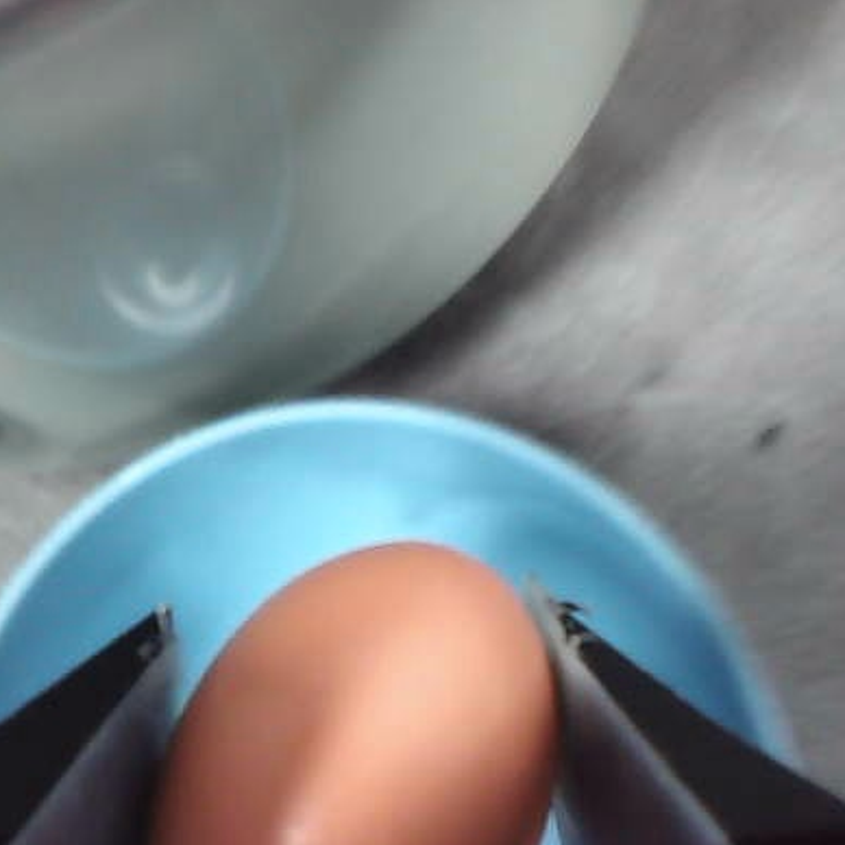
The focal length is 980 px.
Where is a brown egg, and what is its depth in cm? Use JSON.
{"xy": [366, 739], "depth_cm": 9.2}
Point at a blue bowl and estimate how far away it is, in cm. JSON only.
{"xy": [201, 528], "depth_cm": 16.9}
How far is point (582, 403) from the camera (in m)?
0.201
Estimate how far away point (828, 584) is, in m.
0.187
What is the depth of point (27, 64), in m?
0.087
